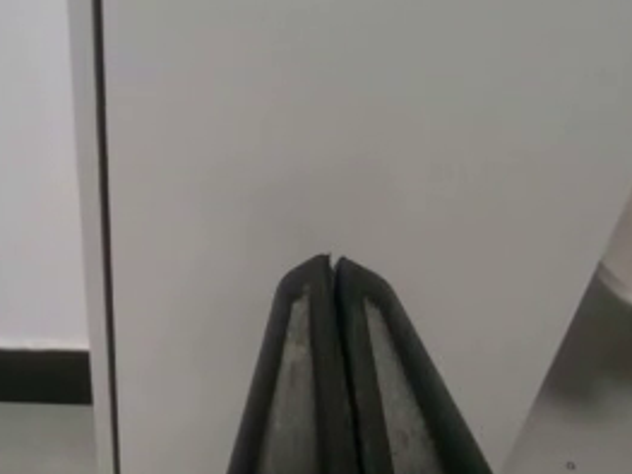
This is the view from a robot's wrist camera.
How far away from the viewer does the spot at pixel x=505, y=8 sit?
Roughly 32.1 centimeters.

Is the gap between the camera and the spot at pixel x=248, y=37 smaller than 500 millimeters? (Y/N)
Y.

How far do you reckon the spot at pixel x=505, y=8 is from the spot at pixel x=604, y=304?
Roughly 56.8 centimeters.

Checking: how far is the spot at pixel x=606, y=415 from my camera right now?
Roughly 71.6 centimeters.

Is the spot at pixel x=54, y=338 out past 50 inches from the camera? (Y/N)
N.

